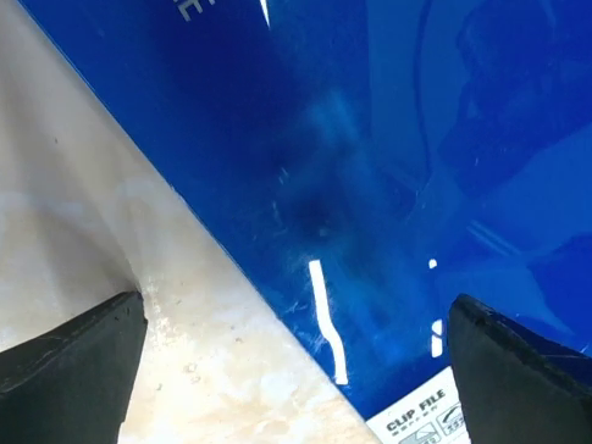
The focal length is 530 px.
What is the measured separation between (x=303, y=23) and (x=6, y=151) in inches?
2.86

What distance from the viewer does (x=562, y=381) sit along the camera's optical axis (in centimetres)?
8.5

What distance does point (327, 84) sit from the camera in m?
0.133

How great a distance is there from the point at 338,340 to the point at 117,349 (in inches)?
3.37

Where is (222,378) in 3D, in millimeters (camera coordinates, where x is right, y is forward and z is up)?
(-26, 182, -55)

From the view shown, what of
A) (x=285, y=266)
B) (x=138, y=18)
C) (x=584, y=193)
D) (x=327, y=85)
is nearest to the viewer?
(x=138, y=18)

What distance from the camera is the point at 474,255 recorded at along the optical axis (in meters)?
0.191

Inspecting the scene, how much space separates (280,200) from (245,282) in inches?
1.19

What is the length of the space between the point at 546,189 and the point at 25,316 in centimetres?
17.1

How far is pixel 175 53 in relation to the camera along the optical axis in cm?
11.6

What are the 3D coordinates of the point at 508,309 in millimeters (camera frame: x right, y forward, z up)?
(87, 216, -36)

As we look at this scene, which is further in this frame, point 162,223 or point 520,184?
point 520,184

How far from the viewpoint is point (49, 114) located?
0.377 ft

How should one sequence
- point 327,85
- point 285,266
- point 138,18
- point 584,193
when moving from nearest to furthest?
point 138,18 < point 327,85 < point 285,266 < point 584,193

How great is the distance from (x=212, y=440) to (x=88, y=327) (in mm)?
108

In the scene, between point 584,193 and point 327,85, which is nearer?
point 327,85

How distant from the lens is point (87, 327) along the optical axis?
11.3 centimetres

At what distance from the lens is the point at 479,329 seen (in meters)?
0.120

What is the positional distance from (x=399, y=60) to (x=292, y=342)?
9.9 centimetres

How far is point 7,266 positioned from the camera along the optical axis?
13.1 centimetres

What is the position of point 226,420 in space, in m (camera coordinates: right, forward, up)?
(-0.026, 0.196, -0.075)

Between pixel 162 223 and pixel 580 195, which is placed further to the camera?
pixel 580 195

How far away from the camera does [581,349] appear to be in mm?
257
